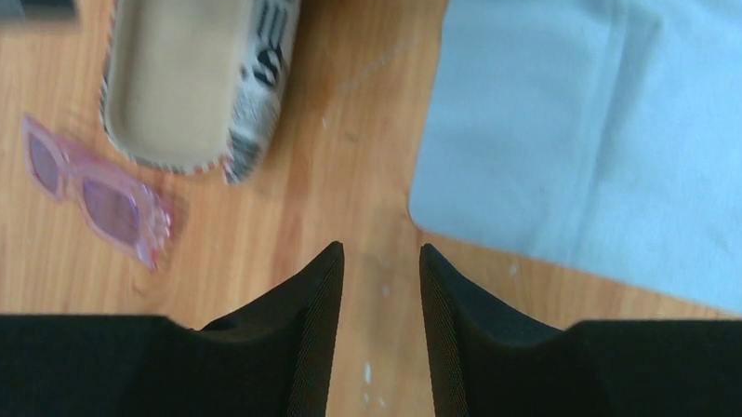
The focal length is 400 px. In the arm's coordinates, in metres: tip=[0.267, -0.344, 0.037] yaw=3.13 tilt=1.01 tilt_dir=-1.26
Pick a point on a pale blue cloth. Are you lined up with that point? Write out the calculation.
Pale blue cloth: pixel (592, 169)
Where the gripper would land if lowered straight down: (406, 245)
Error right in the picture ≈ 0.071 m
Error up in the picture ≈ 0.030 m
Picture right, in the arm's axes = (cos(yaw), sin(yaw)) = (cos(3.13), sin(3.13)) = (-1.000, 0.012)
Picture up, in the arm's axes = (-sin(yaw), cos(yaw)) = (-0.012, -1.000)
Move = error right · picture right + error up · picture up = 0.071 · (-1.000, 0.012) + 0.030 · (-0.012, -1.000) = (-0.071, -0.029) m
Target = tip + move = (0.267, -0.344) + (-0.071, -0.029) = (0.196, -0.373) m
Length of the move = √((-0.071)² + (-0.029)²) = 0.077 m
Lined up (within 0.02 m)? 0.077 ≥ 0.02, so no
